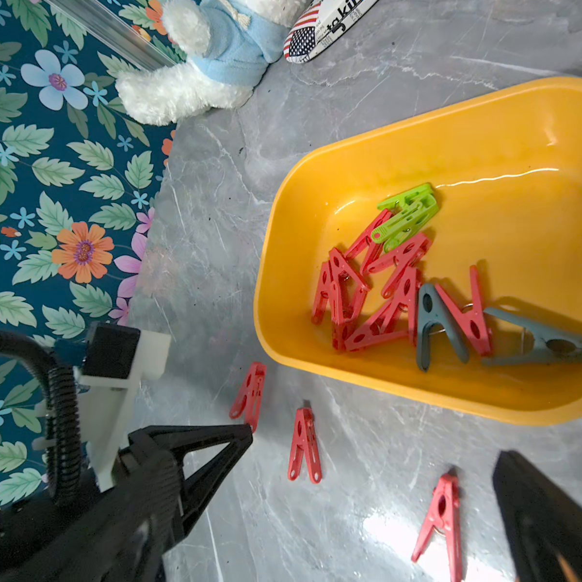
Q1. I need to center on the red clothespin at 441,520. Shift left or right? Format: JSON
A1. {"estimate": "right"}

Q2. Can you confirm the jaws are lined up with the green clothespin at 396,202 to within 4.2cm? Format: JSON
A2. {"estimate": false}

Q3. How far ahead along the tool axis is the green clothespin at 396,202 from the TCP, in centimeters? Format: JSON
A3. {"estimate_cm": 21.4}

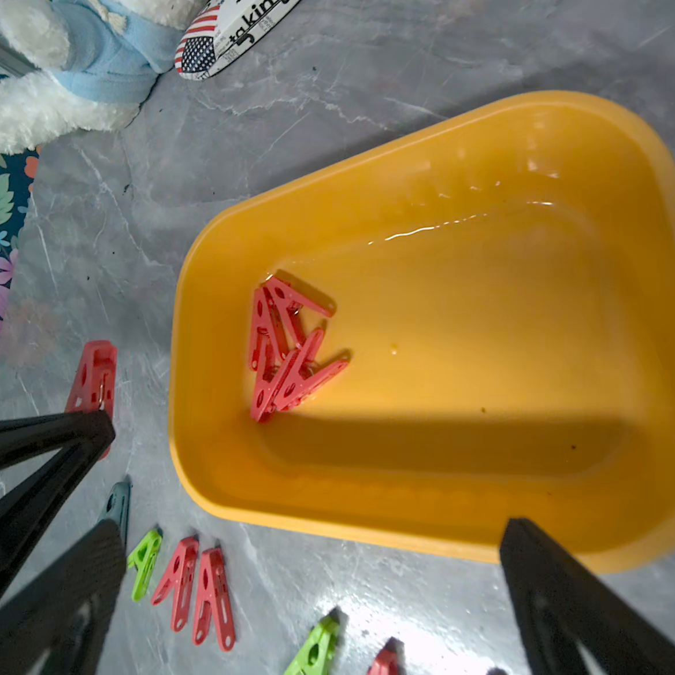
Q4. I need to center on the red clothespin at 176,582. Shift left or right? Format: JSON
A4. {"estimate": "left"}

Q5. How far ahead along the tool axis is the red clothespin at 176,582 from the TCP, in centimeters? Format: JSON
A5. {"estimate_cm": 10.8}

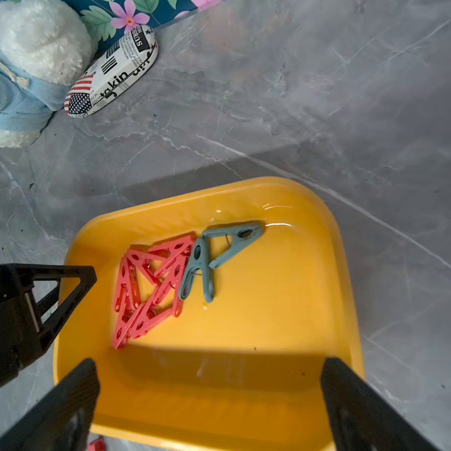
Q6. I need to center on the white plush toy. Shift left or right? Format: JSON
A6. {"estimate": "left"}

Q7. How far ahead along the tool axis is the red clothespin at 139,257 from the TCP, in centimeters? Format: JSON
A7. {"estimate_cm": 16.9}

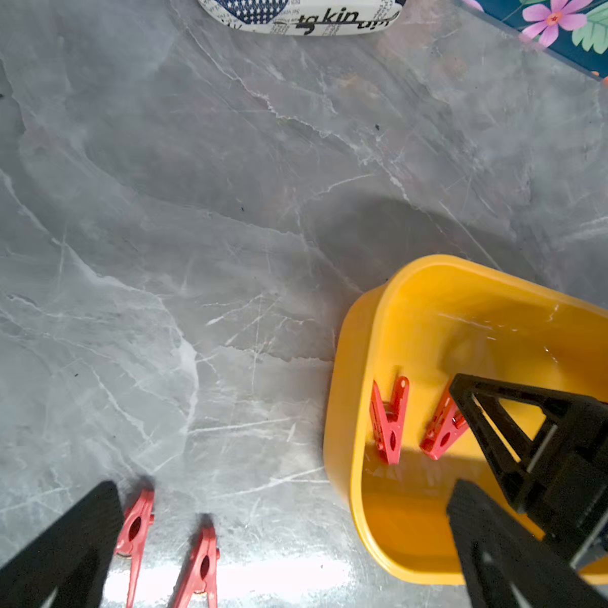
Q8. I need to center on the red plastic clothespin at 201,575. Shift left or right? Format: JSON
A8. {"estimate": "left"}

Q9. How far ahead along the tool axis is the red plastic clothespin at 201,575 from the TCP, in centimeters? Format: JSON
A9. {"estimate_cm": 4.8}

